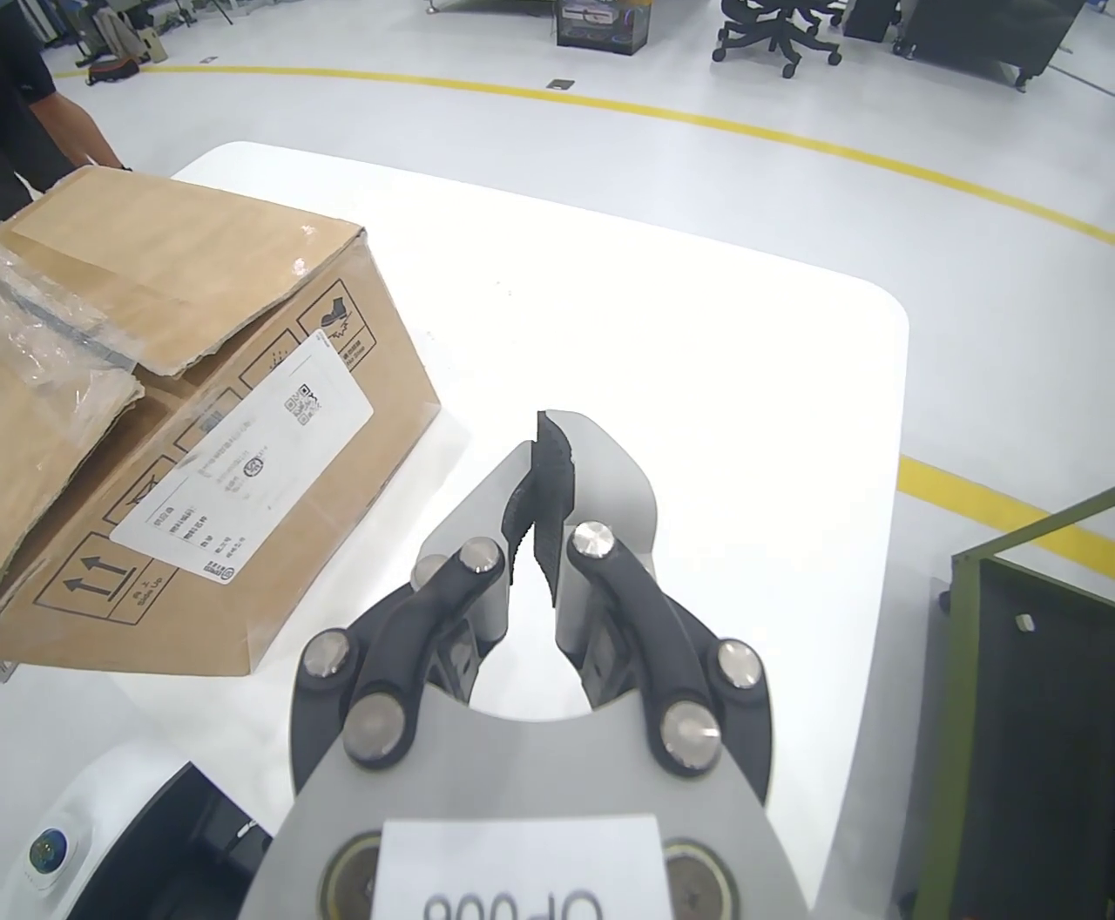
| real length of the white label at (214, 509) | 5.0 in |
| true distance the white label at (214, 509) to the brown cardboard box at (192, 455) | 1.4 in |
